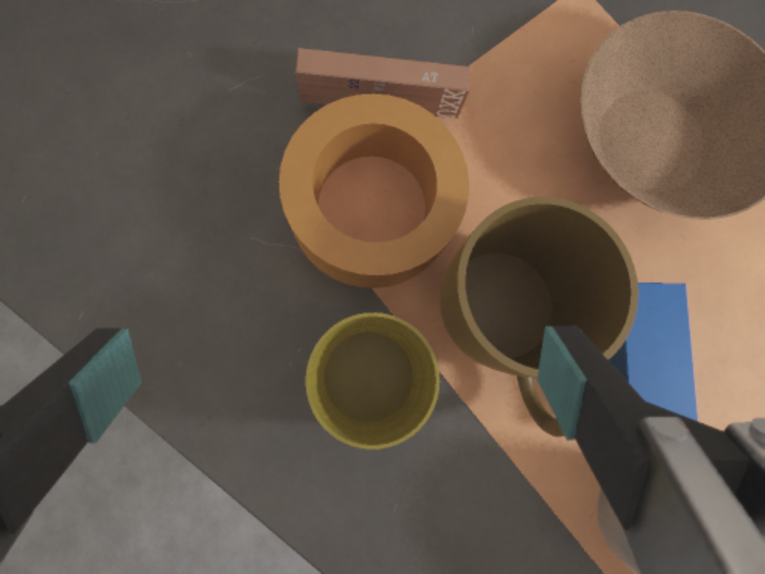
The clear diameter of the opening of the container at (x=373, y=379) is 6.6 centimetres.
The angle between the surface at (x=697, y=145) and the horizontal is 3°.
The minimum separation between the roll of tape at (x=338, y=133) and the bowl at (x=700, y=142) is 8.2 centimetres.
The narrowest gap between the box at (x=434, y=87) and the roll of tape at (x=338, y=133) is 1.6 centimetres.
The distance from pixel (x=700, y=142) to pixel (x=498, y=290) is 19.3 centimetres.
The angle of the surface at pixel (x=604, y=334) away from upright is 1°.
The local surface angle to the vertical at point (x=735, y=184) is 39°.
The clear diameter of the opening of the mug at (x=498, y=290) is 8.6 centimetres.
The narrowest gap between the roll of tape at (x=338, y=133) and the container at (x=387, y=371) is 2.5 centimetres.
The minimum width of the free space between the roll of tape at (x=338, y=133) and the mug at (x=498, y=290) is 0.7 centimetres.
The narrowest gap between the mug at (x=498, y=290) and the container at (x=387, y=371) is 1.9 centimetres.
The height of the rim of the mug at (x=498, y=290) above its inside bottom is 8.5 centimetres.
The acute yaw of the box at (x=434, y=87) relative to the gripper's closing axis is 5°.
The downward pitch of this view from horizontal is 80°.
